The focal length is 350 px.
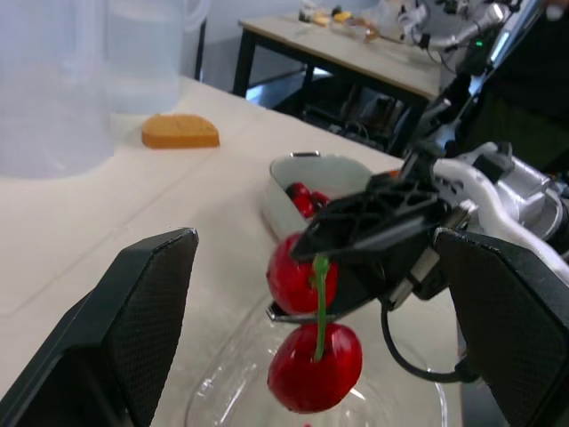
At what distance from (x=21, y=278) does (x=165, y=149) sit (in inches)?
10.71

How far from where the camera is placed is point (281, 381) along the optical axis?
4.24 inches

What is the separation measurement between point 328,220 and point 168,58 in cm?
54.7

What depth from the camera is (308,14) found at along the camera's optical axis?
4.961ft

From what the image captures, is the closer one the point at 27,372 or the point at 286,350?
the point at 27,372

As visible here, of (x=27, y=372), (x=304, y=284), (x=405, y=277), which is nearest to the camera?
(x=27, y=372)

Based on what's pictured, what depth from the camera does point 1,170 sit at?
15.96 inches

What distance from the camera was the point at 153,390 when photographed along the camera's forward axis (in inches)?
2.76

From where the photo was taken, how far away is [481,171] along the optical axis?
0.204 meters

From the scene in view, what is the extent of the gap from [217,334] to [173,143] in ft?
1.074

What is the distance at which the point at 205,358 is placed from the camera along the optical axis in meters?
0.289

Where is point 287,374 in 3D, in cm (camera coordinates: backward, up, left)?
(-10.7, -4.9, 0.0)

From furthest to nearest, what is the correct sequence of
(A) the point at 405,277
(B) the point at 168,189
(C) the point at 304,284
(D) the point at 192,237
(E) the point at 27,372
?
(B) the point at 168,189 > (A) the point at 405,277 > (C) the point at 304,284 > (D) the point at 192,237 > (E) the point at 27,372

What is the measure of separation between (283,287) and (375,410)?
230 millimetres

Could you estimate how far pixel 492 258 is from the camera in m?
0.074

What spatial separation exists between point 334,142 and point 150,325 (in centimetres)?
66.8

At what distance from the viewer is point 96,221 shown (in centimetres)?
38.9

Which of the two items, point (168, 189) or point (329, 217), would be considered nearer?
point (329, 217)

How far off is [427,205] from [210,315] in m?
0.236

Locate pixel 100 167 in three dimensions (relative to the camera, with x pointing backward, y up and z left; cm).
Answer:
(-46.3, 6.3, 24.7)

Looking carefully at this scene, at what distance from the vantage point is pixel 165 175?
480mm

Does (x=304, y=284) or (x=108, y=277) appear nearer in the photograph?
(x=108, y=277)

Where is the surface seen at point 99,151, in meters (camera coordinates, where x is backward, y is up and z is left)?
(-0.454, 0.082, 0.245)
